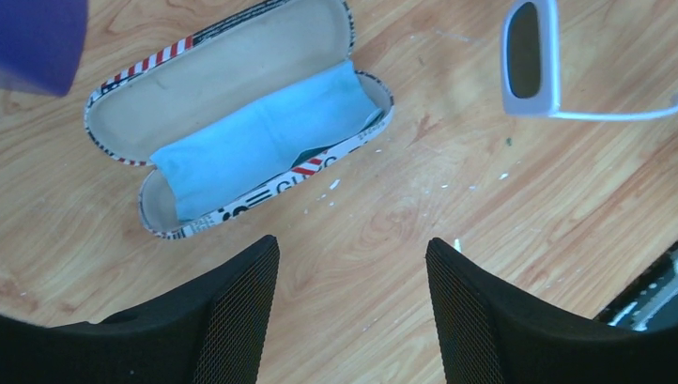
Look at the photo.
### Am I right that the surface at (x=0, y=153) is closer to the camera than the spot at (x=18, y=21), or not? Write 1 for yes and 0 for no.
0

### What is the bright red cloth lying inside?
The cloth is light blue, not red, and it lies inside an open patterned case.

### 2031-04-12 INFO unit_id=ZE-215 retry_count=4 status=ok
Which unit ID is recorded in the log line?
The recorded unit ID is ZE-215.

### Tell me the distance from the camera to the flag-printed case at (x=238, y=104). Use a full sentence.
From where the picture was taken, the flag-printed case at (x=238, y=104) is about 10.0 in away.

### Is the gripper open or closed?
It is open.

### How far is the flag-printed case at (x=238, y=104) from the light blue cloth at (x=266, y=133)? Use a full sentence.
Between the flag-printed case at (x=238, y=104) and the light blue cloth at (x=266, y=133), the distance is 1.0 in.

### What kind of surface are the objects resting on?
They are resting on a light brown wood-grain surface.

